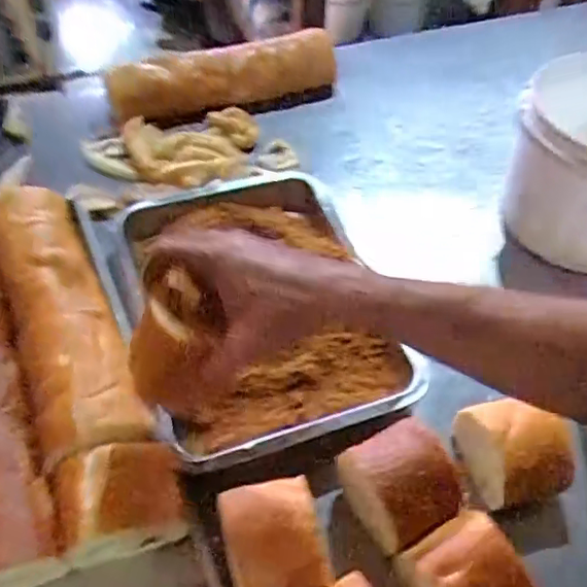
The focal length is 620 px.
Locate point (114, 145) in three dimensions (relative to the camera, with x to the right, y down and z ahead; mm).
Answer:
(-240, -199, 833)

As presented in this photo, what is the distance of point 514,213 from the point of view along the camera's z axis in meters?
0.707

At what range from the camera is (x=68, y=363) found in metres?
0.553

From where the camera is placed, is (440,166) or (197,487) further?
(440,166)

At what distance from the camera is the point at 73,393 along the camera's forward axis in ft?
1.715

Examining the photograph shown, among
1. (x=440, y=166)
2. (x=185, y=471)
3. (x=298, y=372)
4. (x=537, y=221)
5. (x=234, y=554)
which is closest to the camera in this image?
(x=234, y=554)

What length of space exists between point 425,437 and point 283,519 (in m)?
0.138

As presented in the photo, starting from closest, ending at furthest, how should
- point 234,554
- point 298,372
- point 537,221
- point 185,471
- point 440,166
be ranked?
point 234,554, point 185,471, point 298,372, point 537,221, point 440,166

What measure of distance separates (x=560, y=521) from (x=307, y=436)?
237 millimetres

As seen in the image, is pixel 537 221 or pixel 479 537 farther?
pixel 537 221

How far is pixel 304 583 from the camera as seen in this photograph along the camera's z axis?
469 millimetres

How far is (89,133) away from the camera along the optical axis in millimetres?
902

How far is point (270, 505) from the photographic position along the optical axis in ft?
1.573

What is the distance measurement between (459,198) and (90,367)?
58.8cm

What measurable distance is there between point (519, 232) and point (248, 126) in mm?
402

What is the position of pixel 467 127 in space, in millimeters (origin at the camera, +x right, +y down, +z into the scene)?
(259, -248, 926)

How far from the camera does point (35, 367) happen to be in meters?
0.574

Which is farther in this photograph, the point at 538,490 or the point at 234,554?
the point at 538,490

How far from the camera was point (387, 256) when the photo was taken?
100.3cm

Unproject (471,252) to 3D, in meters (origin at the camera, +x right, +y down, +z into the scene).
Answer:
(0.289, -0.066, 1.009)

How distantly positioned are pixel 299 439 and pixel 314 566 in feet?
0.358

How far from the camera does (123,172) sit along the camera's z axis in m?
0.818

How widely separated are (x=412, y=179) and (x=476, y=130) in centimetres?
13.8
